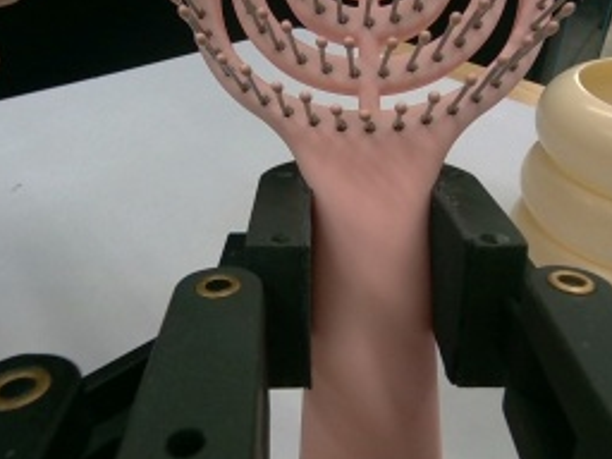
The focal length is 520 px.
Find which of the pink hairbrush at (371, 111) and the spot at pixel (127, 163) lies farther from the camera. Return JSON. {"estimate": "spot at pixel (127, 163)"}
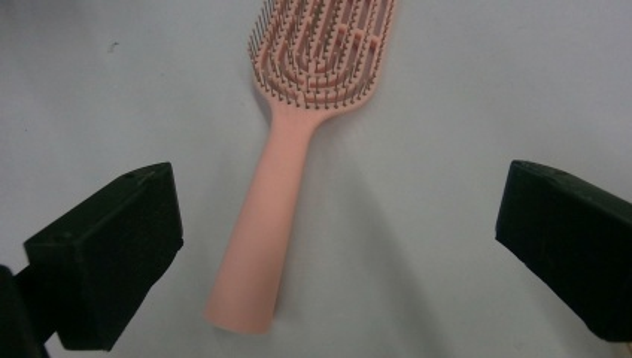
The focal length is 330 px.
Find which of the handle at (272, 217) and the spot at pixel (90, 87) lies farther from the camera. Return JSON. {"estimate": "spot at pixel (90, 87)"}
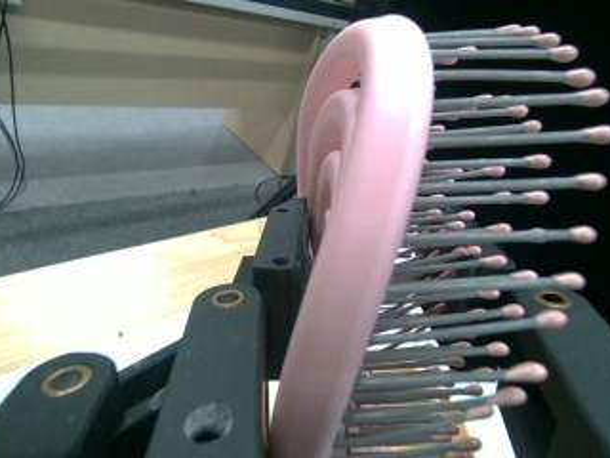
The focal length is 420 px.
Find which of the spot at pixel (109, 214) and the hairbrush at (361, 191) lies farther from the camera. Return JSON. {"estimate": "spot at pixel (109, 214)"}
